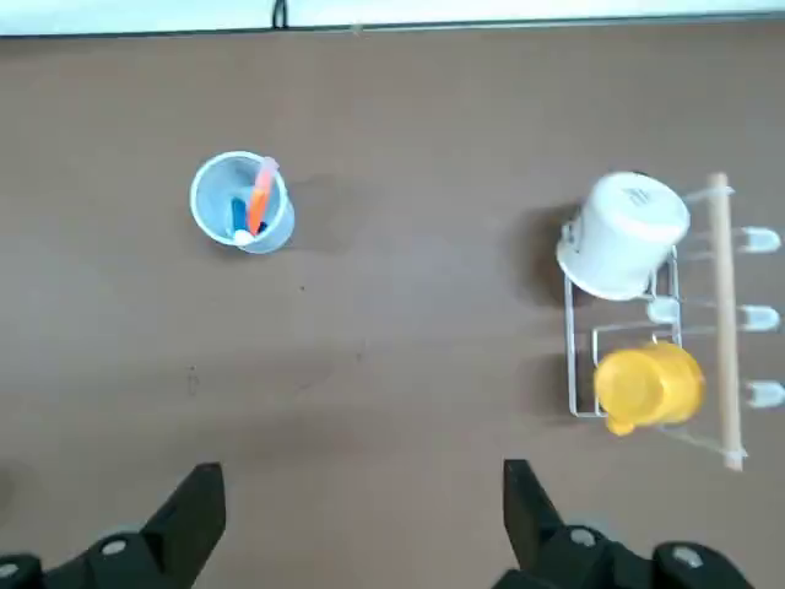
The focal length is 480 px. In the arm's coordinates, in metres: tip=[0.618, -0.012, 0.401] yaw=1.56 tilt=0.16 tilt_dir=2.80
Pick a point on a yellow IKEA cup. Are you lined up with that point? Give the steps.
Yellow IKEA cup: pixel (650, 385)
Where the gripper would land: (370, 357)
Gap right in the picture ≈ 0.237 m
Gap up in the picture ≈ -0.014 m
Picture right, in the arm's axes = (cos(yaw), sin(yaw)) = (cos(1.56), sin(1.56)) = (0.011, 1.000)
Picture up, in the arm's axes = (-sin(yaw), cos(yaw)) = (-1.000, 0.011)
Move = gap right * picture right + gap up * picture up = 0.237 * (0.011, 1.000) + (-0.014) * (-1.000, 0.011) = (0.017, 0.237) m
Target = tip + move = (0.618, -0.012) + (0.017, 0.237) = (0.635, 0.225) m
Distance to move = sqrt(0.017^2 + 0.237^2) = 0.238 m
Lined up (within 0.02 m)? 0.238 >= 0.02, so no
